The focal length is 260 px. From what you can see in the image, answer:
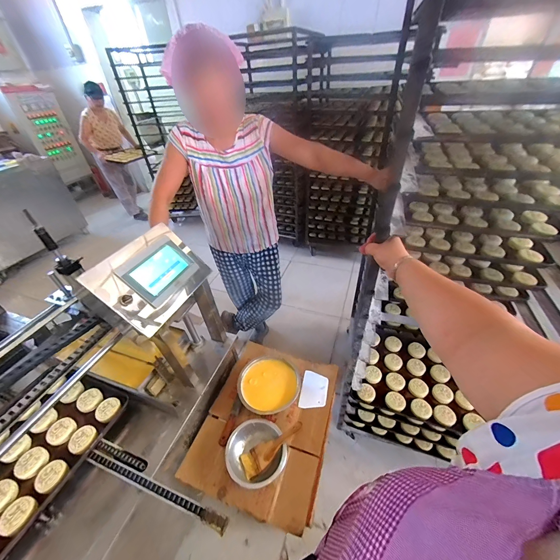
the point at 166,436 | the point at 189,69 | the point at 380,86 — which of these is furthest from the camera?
the point at 380,86

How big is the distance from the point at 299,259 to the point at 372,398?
176.4 cm

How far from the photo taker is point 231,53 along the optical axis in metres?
0.782

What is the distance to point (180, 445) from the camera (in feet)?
2.848

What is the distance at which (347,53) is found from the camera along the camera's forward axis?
2.008 m

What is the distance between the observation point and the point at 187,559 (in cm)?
102.3

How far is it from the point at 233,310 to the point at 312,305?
933 mm

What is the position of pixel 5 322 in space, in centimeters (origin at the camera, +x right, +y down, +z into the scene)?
(-131.6, 20.2, 124.1)

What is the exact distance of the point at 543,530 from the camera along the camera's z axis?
17.0 centimetres

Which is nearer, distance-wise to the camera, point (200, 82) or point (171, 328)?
point (200, 82)

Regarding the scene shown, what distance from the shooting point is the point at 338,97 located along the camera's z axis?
2.260 metres

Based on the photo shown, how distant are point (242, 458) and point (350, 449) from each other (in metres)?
0.733

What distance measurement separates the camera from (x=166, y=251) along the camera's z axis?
801 millimetres

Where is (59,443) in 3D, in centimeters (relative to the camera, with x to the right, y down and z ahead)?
(-64.2, 47.6, 75.3)

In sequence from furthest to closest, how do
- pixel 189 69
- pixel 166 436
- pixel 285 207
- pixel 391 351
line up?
pixel 285 207, pixel 391 351, pixel 166 436, pixel 189 69

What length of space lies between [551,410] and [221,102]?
1.058m

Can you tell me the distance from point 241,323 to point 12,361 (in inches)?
40.17

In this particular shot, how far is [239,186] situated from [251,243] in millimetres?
270

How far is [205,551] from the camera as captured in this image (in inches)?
40.76

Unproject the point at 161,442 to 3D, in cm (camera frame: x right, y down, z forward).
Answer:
(-39.9, 54.7, 87.1)

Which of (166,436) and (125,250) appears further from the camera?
(166,436)

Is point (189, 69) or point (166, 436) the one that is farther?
point (166, 436)

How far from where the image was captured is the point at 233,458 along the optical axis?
0.806 m
